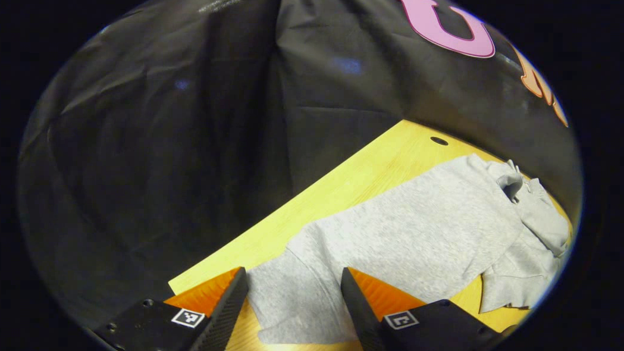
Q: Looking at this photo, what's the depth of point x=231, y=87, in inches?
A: 15.5 inches
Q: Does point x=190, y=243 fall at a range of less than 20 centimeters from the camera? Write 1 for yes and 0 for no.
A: 0
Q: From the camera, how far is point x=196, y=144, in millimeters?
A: 358 millimeters
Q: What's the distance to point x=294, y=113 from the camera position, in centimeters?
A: 65.6 centimeters
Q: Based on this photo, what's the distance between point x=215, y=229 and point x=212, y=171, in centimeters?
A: 20.1 centimeters
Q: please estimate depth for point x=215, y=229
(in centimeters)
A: 48.2 centimeters
